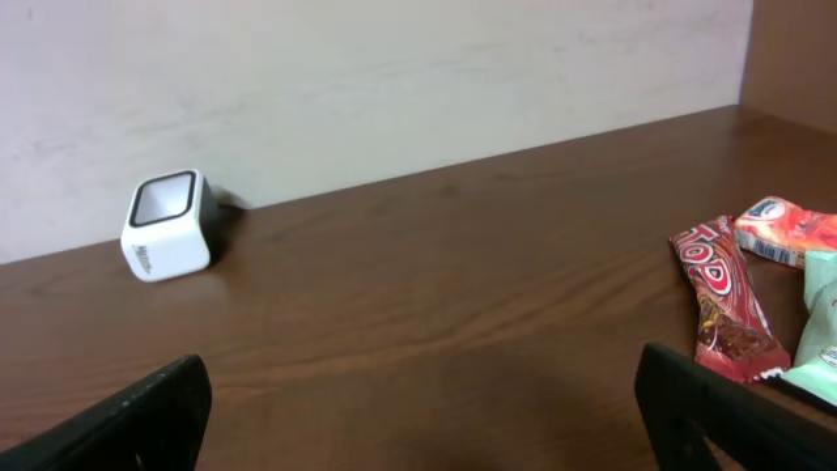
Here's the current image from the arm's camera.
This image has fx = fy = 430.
What forward distance along the tool axis separates the fingertips from the white-green packet at 824,327? (in inches)

5.0 inches.

How far ahead of your fingertips is the red bar, counting only the way the gripper faces? (in inches)

6.6 inches.

How much approach distance remains between the fingertips and the orange packet at 785,229? (in inches)

9.1 inches.

sideways move needed to align with the orange packet at 785,229? (in inches)

Right by 11.4 inches.

Looking at the image, how far left or right of the fingertips is the white-green packet at 824,327? (in inches)

Right by 9.2 inches.

